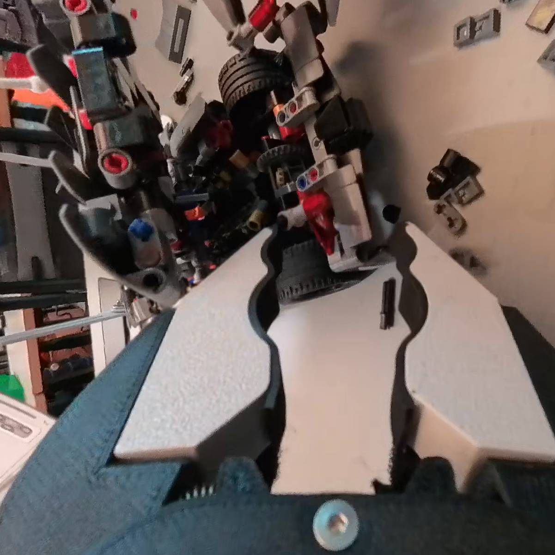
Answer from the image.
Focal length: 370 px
the point at (7, 83) vs the point at (170, 94) closest ... point at (170, 94)
the point at (138, 26) vs the point at (320, 197) closest ... point at (320, 197)
the point at (140, 149) vs the point at (413, 37) closest ... point at (140, 149)
measured distance the point at (357, 412) to the point at (138, 26) (centimetres) ... 40
